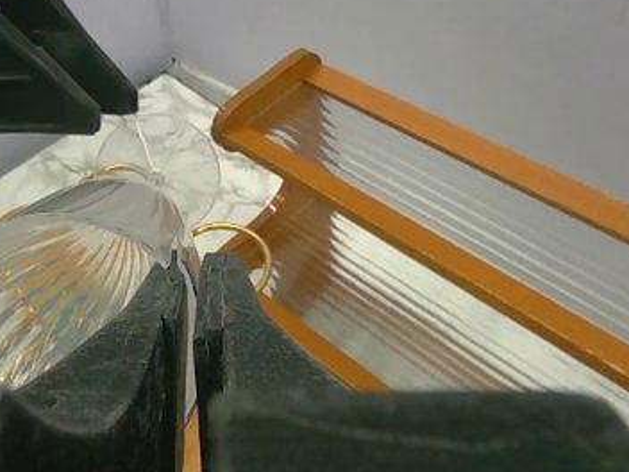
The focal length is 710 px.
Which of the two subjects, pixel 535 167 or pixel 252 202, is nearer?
pixel 535 167

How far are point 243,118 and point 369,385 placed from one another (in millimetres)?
211

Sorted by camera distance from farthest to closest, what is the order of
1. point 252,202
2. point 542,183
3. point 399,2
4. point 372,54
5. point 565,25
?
point 252,202 → point 372,54 → point 399,2 → point 565,25 → point 542,183

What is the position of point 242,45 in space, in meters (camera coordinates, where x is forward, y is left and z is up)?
(0.917, 0.096, 0.253)

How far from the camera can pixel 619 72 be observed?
0.545 m

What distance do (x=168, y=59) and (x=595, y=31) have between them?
71.0cm

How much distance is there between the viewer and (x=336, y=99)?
0.526 m

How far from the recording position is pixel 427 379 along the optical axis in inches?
27.36

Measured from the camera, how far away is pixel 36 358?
16.1 centimetres

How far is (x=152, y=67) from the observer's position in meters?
1.068

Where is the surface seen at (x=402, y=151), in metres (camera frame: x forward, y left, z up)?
(0.511, -0.062, 0.061)

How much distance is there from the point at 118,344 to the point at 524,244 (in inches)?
16.37

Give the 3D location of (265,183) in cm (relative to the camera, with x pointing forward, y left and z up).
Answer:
(87.2, 6.2, 6.6)

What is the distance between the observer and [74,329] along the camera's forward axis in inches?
6.56

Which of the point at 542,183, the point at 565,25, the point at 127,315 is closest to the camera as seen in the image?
the point at 127,315

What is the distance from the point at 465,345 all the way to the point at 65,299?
59.1 cm

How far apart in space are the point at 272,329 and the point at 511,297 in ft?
1.060

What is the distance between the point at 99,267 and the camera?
0.573ft

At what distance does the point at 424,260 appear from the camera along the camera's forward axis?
42.6 centimetres

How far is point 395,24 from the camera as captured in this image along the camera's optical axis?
683 millimetres

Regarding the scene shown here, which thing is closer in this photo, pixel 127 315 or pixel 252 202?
pixel 127 315

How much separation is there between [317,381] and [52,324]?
105mm

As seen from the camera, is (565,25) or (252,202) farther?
(252,202)
